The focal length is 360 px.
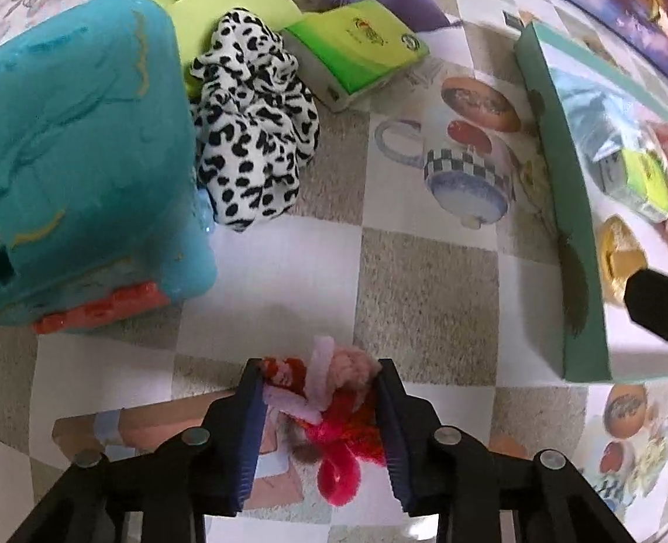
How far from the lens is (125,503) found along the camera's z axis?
5.9 cm

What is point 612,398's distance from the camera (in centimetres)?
14.9

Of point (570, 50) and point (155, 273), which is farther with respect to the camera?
point (570, 50)

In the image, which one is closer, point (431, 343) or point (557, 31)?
point (431, 343)

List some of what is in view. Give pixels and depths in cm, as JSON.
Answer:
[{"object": "teal plush", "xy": [50, 168], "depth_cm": 4.7}, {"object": "leopard-print scrunchie", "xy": [254, 121], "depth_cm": 10.9}]

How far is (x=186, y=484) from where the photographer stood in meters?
0.059

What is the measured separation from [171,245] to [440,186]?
0.127 m

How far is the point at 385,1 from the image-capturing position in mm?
157

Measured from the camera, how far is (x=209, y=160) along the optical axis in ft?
0.326

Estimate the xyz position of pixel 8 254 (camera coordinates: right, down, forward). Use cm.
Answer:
(-5.6, -0.3, 4.3)

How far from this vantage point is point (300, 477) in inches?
4.66

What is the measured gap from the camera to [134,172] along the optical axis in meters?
0.052

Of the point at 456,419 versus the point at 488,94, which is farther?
the point at 488,94

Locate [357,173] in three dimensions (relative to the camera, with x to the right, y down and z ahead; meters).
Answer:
(0.011, -0.043, 0.154)

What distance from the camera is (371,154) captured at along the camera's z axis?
157 millimetres

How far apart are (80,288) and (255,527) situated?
0.109 meters

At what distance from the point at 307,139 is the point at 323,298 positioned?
63mm

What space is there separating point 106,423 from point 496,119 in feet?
0.800
